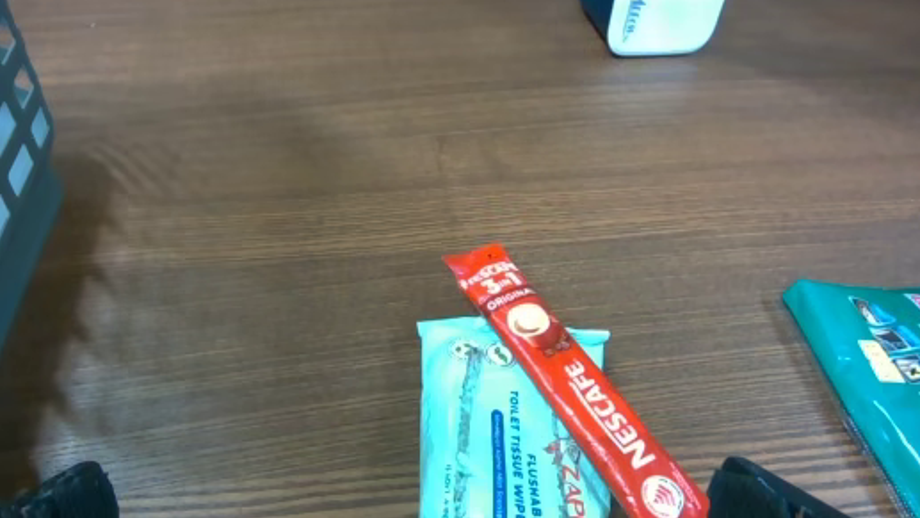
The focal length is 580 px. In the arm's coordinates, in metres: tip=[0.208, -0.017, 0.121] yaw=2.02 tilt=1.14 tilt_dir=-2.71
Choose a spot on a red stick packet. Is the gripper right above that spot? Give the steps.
Red stick packet: pixel (664, 501)
Going straight down, the gripper lands: below the image
Gap right in the image ~ 0.090 m
Gap up in the image ~ 0.034 m
Image right, in the arm's axes = (cos(yaw), sin(yaw)) = (cos(2.02), sin(2.02)) = (-0.434, 0.901)
Image up, in the arm's axes = (-sin(yaw), cos(yaw)) = (-0.901, -0.434)
Move = gap right * image right + gap up * image up = 0.090 * (-0.434, 0.901) + 0.034 * (-0.901, -0.434) = (-0.070, 0.066) m
Target = tip + move = (0.208, -0.017) + (-0.070, 0.066) = (0.138, 0.049) m
Length of the move = sqrt((-0.070)**2 + 0.066**2) = 0.096 m
Lined up (within 0.02 m)? 0.096 >= 0.02, so no
